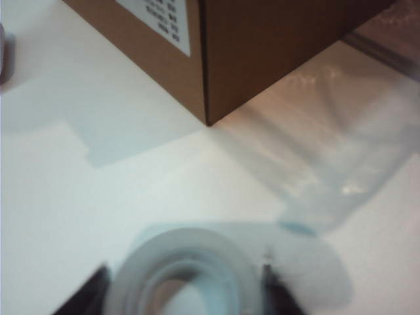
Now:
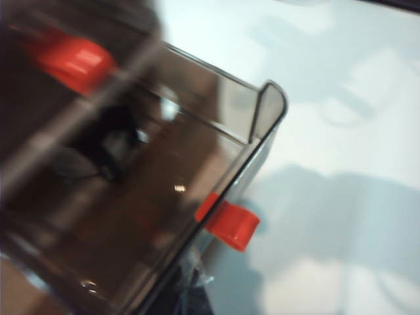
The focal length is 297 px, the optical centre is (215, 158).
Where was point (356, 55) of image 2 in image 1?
out of view
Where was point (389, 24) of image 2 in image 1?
out of view
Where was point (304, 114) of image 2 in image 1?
out of view
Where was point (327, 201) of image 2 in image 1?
out of view
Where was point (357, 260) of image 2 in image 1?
out of view
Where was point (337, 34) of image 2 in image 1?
out of view
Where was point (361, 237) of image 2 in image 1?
out of view
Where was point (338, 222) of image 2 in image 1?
out of view
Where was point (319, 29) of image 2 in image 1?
out of view
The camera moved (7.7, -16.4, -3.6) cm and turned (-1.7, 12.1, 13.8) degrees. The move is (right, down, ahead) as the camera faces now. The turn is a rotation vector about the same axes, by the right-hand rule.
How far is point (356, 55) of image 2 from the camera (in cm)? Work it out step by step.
Match in image 1: out of view, so can't triangulate
Depth ~ 37.6 cm
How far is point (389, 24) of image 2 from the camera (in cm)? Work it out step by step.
Match in image 1: out of view, so can't triangulate
Depth ~ 41.7 cm
